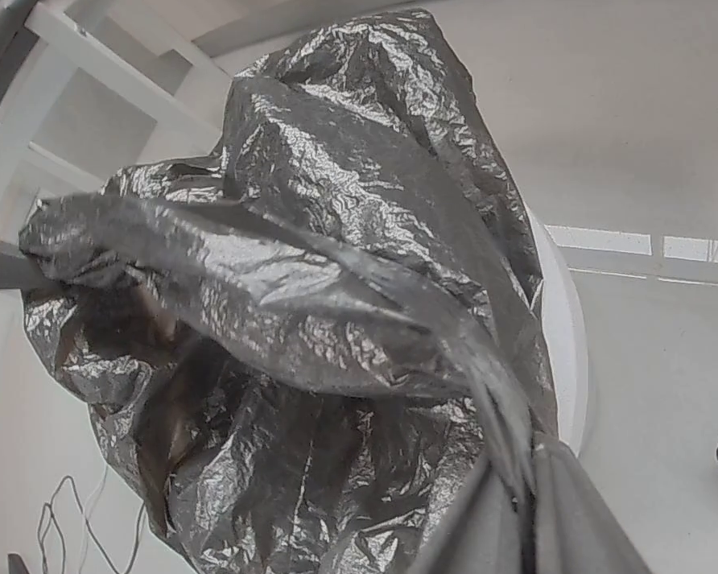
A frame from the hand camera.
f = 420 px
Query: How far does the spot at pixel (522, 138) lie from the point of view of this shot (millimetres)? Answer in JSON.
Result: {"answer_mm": 438}
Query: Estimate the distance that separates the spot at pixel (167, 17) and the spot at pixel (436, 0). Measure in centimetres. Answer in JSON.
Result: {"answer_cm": 70.1}
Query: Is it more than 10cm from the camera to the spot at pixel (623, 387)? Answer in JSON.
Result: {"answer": true}
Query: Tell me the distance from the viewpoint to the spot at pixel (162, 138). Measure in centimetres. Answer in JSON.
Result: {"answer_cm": 113.6}
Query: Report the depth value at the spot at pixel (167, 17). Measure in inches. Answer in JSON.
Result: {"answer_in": 36.3}
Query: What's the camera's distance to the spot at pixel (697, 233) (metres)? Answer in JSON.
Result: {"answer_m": 0.291}
